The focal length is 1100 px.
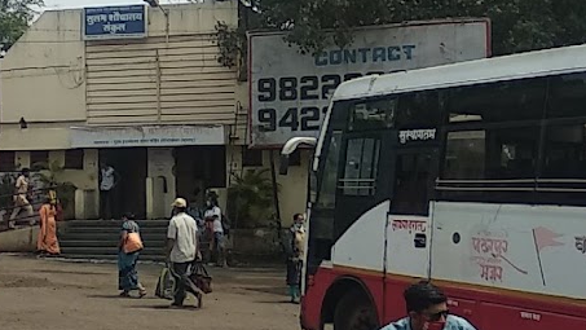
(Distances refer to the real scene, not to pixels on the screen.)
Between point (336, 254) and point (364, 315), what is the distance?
0.68 metres

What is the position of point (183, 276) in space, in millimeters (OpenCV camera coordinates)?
(-1712, 1732, 17129)

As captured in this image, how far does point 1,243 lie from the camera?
1108 inches

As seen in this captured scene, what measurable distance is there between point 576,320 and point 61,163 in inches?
894

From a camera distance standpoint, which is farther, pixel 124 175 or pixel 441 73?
pixel 124 175

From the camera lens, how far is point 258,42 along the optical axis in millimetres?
24620

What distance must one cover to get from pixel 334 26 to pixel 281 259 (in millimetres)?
6415

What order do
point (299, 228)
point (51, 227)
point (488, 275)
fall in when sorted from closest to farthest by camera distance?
1. point (488, 275)
2. point (299, 228)
3. point (51, 227)

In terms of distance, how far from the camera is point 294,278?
63.0 ft

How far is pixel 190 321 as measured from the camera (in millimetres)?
15352

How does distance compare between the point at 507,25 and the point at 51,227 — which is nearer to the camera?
the point at 507,25

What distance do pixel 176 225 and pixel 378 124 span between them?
662 centimetres

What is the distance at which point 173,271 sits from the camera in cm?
1727

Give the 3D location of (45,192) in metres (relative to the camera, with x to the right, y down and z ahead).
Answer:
(-6.58, 0.73, 28.94)

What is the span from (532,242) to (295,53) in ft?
52.4

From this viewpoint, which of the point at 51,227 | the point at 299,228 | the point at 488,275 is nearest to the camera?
the point at 488,275

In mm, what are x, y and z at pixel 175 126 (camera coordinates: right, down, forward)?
(-3017, -994, 28158)

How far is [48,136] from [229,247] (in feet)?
20.9

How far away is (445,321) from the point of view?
499 cm

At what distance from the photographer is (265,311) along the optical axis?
17.2 metres

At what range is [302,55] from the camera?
24.4m

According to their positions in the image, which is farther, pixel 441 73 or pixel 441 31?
pixel 441 31

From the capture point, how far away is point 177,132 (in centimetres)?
2814
